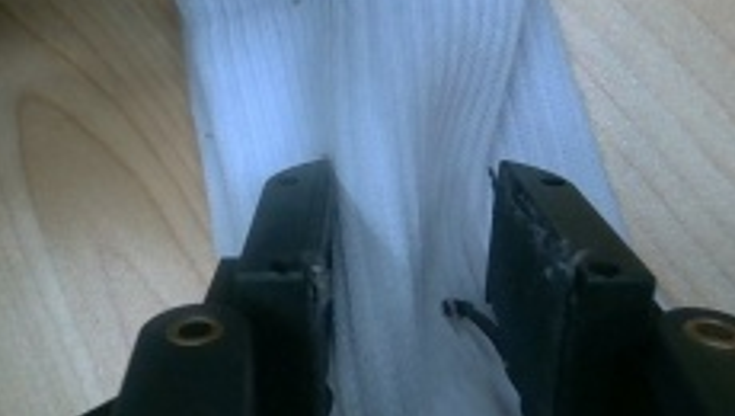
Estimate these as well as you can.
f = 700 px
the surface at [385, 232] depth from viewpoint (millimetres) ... 95
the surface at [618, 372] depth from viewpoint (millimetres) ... 74
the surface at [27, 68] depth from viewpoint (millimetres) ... 144
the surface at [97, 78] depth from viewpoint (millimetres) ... 141
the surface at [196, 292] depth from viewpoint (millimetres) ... 128
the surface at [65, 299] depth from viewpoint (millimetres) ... 130
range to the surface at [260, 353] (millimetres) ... 74
